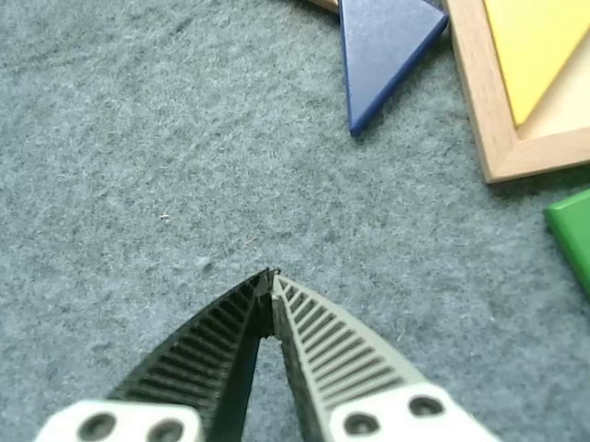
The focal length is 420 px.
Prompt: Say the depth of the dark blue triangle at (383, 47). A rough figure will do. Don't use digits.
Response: one hundred forty-one millimetres

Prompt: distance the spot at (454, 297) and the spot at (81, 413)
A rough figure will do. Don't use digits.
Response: one hundred four millimetres

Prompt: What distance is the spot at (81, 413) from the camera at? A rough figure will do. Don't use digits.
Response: seventy-three millimetres

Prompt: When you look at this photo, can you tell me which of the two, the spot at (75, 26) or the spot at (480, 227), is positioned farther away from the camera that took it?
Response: the spot at (75, 26)

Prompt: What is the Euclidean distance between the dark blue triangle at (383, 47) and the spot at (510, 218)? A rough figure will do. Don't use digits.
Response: seventy millimetres

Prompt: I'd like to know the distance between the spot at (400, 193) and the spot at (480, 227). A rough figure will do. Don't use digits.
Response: twenty-six millimetres

